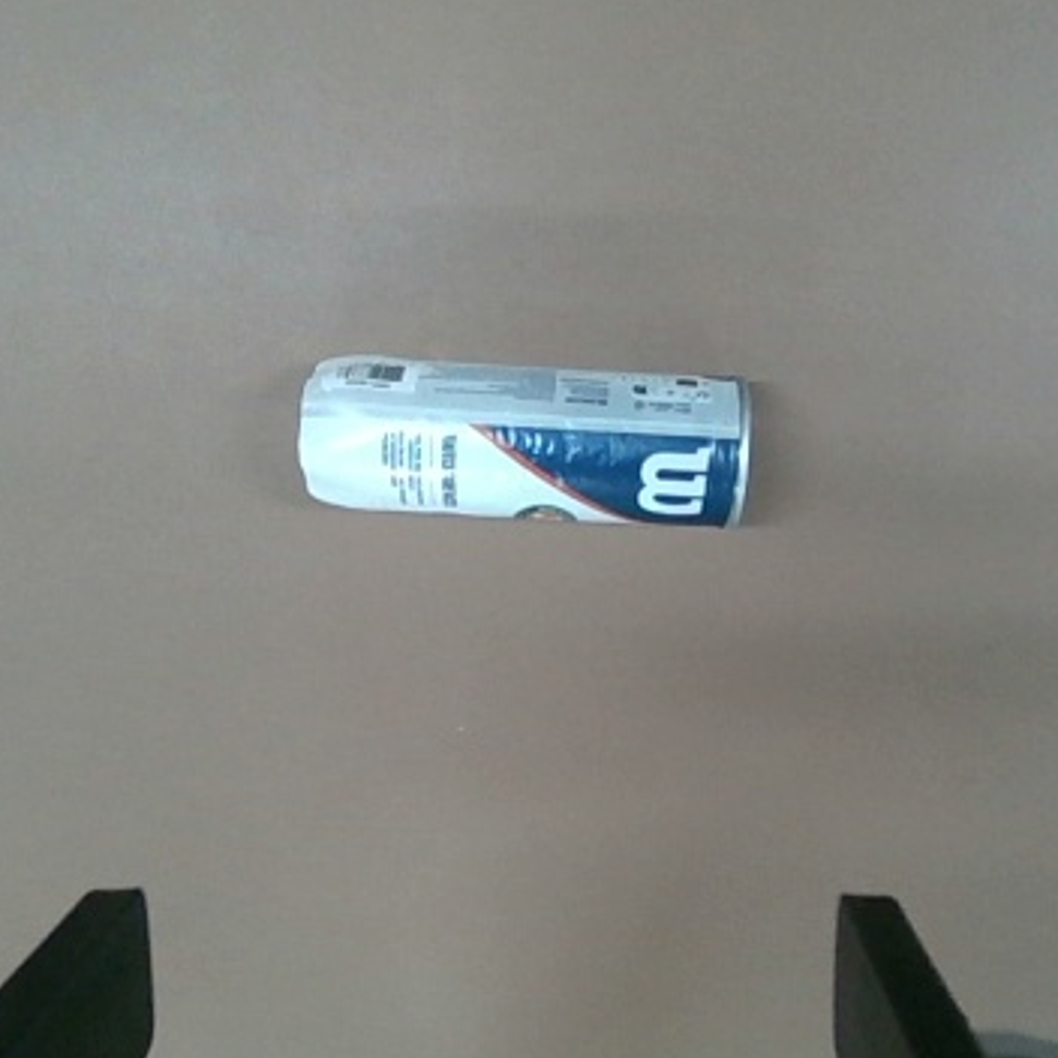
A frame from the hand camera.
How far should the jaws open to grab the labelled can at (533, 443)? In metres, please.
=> It's about 0.072 m across.
